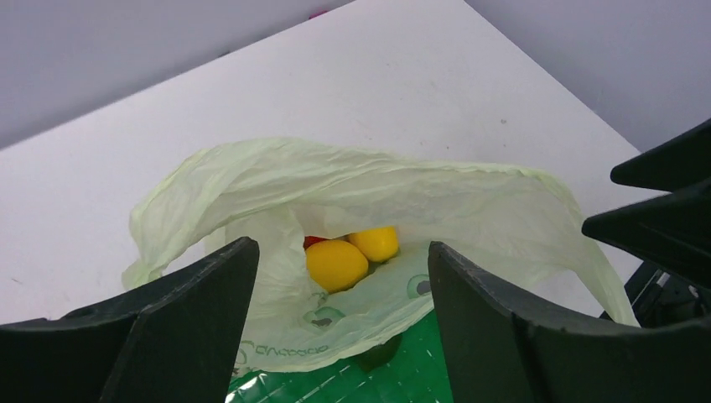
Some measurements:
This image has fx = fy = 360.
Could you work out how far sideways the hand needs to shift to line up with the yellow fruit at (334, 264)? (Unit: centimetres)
left by 1.9 centimetres

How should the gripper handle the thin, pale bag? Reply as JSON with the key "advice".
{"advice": "Pinch the edge of the bag gently and move it slowly, so the thin material doesn't tear and nothing falls out."}

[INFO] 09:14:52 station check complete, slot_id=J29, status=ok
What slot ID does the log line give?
The slot ID in the log line is J29.

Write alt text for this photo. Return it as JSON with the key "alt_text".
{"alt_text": "Dark gripper fingers in front of an open, pale green bag with yellow items inside, on a white surface."}

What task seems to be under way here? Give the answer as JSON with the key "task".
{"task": "Probably handling an open bag, either to put items in it or to take them out"}

